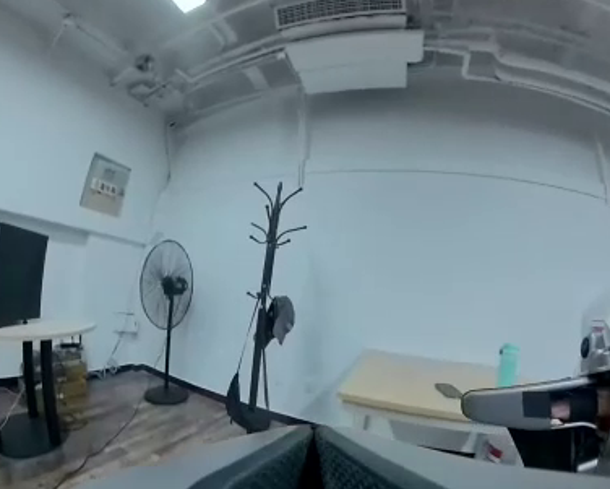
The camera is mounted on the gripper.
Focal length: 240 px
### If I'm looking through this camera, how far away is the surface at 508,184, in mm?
1756 millimetres

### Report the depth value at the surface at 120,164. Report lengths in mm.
2585 millimetres

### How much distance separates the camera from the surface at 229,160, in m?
2.836 metres

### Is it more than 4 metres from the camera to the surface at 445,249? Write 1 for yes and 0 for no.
0

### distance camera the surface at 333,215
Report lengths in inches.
86.8 inches

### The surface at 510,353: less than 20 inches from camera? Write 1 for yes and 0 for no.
0

